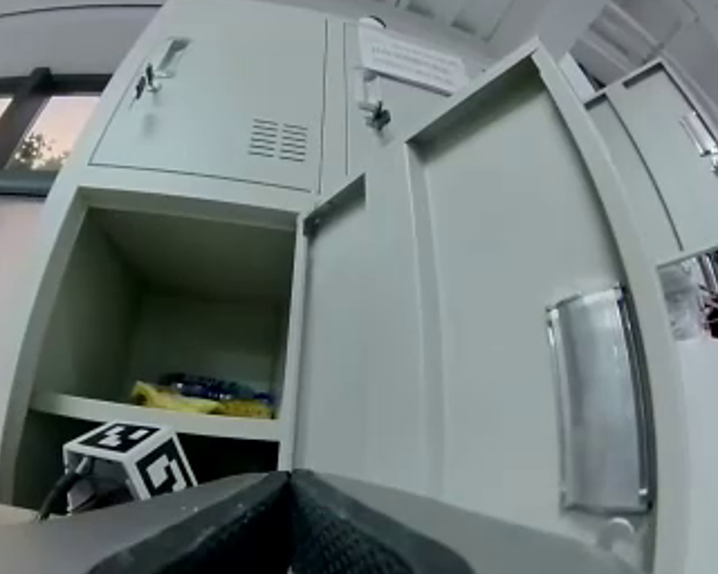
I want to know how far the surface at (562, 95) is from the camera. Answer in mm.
165

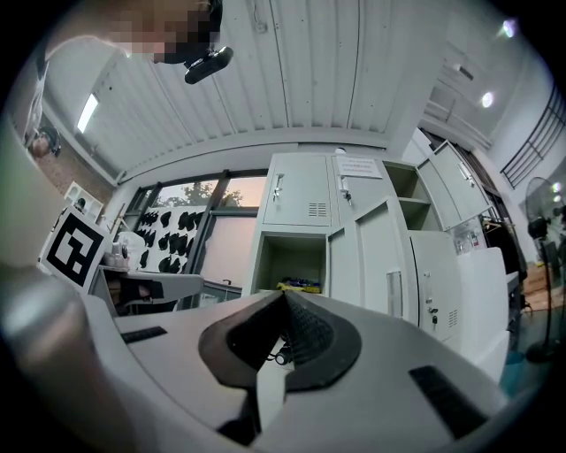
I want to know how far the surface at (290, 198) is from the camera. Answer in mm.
553

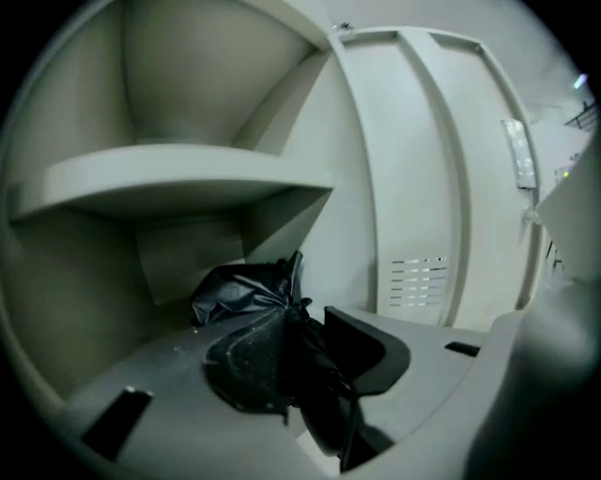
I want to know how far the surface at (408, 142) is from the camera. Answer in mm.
112

